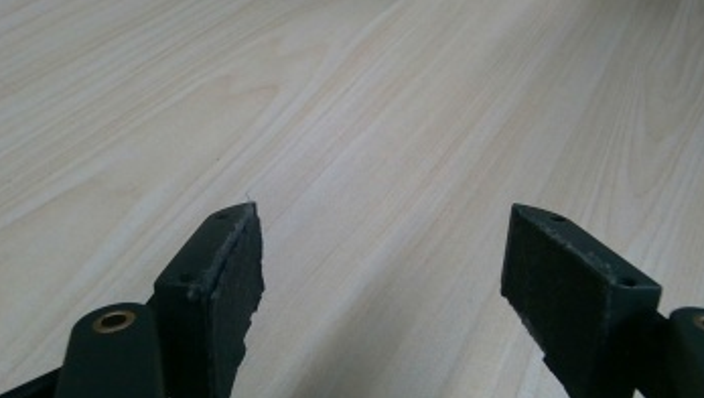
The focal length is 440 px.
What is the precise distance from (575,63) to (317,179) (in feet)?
0.565

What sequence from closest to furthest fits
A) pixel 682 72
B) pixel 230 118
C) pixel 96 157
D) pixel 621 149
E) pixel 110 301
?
pixel 110 301 < pixel 96 157 < pixel 230 118 < pixel 621 149 < pixel 682 72

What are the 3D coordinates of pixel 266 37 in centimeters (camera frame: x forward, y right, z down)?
(23.3, -4.5, -8.5)

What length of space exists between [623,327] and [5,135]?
22.1cm

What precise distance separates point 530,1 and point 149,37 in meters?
0.231

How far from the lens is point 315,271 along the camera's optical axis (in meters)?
0.164

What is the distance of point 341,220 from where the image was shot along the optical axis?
7.01 inches

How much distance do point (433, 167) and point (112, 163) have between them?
136 millimetres

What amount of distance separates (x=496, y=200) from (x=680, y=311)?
0.127 metres

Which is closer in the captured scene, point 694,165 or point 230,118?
point 230,118

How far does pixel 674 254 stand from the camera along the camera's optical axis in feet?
0.620

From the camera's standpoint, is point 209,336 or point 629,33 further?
point 629,33

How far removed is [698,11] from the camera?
0.307 meters

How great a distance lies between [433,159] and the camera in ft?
0.662

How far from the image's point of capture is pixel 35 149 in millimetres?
177

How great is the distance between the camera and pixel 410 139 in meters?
0.207

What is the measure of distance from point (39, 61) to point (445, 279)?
0.208 m

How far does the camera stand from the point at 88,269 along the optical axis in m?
0.153

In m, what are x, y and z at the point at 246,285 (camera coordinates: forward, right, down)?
(0.089, -0.022, 0.018)

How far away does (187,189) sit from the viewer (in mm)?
176

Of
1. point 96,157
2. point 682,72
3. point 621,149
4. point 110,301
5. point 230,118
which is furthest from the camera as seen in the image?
point 682,72

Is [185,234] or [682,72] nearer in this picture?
[185,234]

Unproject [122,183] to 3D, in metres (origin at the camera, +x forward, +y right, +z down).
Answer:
(0.174, -0.092, -0.006)
